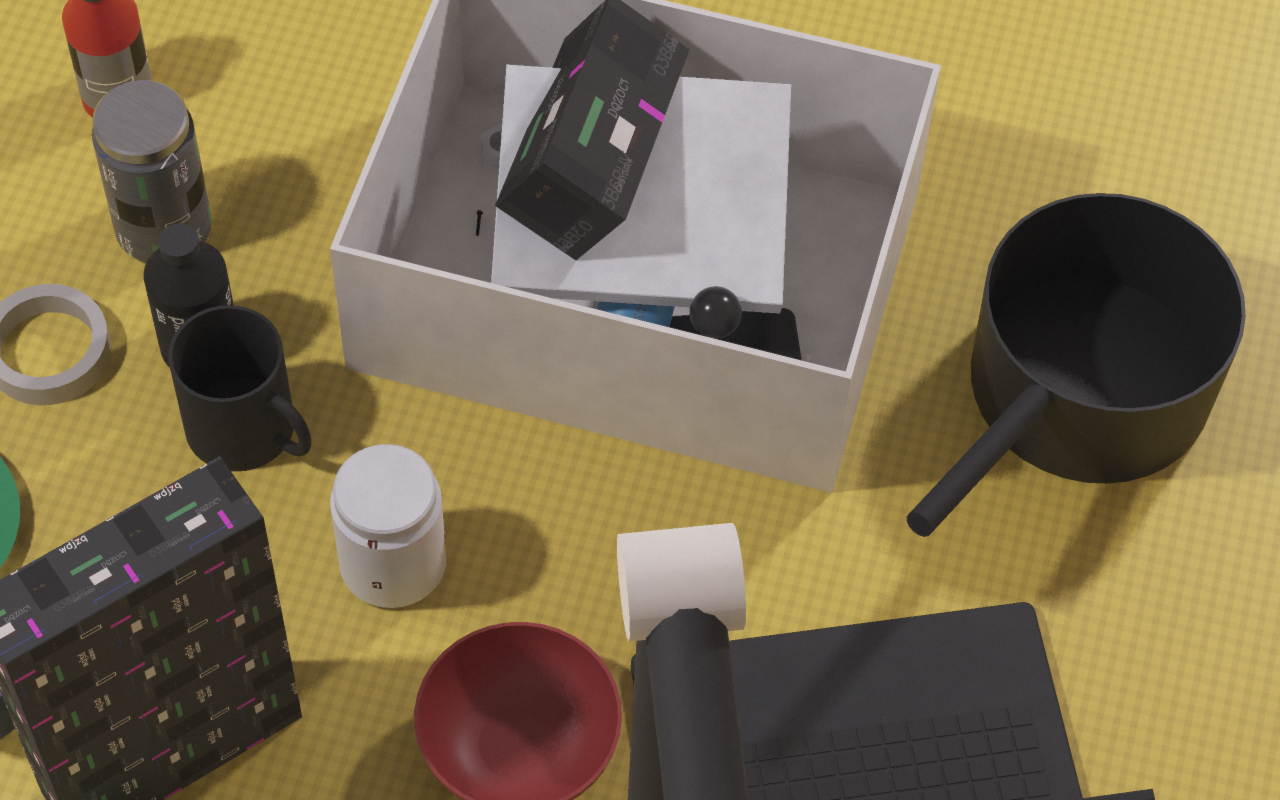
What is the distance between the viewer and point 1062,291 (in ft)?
7.556

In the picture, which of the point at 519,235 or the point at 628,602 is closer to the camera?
the point at 628,602

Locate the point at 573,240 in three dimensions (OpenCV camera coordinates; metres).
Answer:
(-0.050, -0.121, 2.147)

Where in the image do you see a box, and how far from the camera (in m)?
(594, 129), 2.135 m

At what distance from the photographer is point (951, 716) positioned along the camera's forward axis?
209.5 cm

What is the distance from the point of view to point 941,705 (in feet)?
6.891

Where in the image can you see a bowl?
[518,714]

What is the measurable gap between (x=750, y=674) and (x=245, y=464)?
0.427 m

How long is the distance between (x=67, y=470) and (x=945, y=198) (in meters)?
0.750

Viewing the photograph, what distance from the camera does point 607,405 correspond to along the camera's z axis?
86.19 inches

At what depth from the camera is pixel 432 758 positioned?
2.046 metres

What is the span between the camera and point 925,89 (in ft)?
7.327

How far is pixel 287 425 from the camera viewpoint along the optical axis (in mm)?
2201

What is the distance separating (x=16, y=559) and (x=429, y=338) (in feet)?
1.172

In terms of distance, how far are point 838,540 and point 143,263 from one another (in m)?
0.611

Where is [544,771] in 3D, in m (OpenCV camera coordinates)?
(-0.070, 0.273, 2.075)

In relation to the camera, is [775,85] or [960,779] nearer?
[960,779]

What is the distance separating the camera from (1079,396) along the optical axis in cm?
225.1
